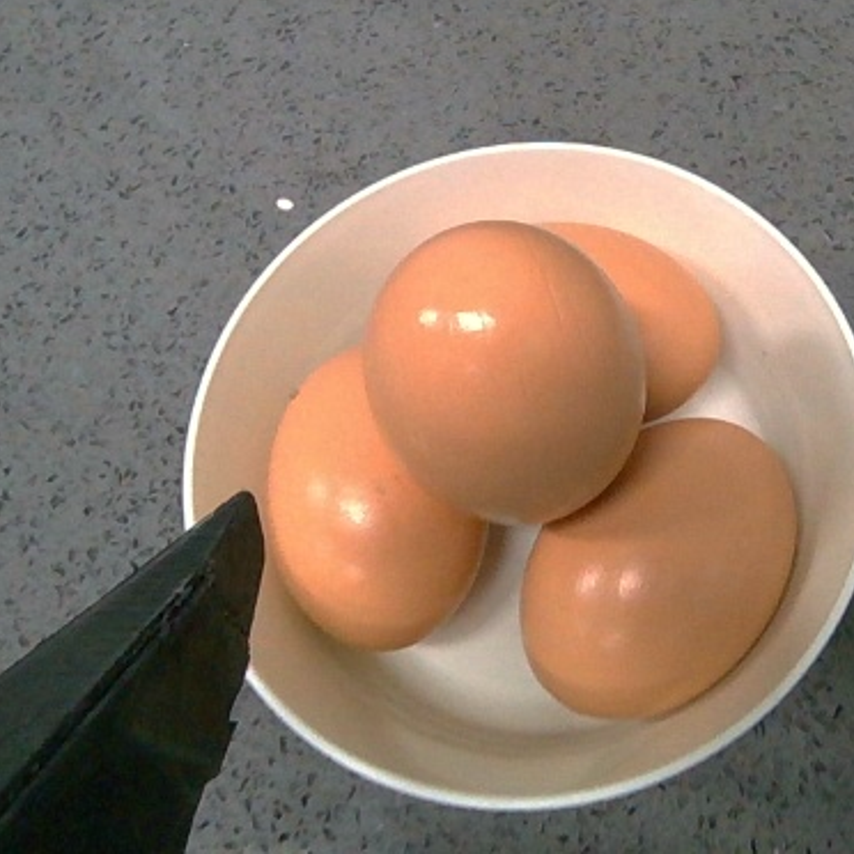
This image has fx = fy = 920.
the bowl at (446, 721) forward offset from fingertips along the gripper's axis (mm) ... 29
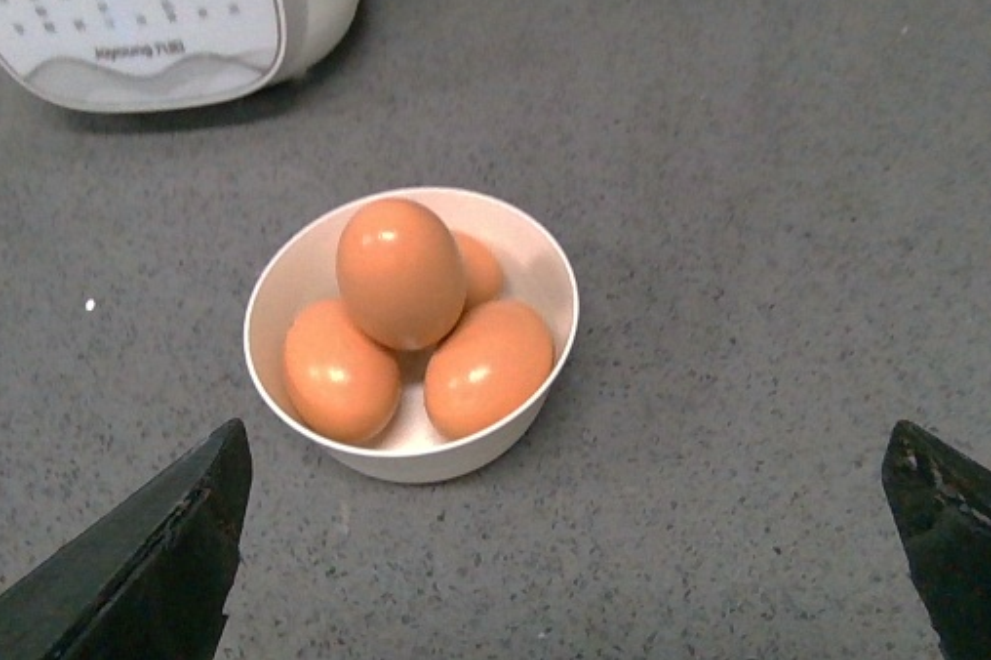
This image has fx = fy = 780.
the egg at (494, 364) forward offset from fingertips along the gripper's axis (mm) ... 136
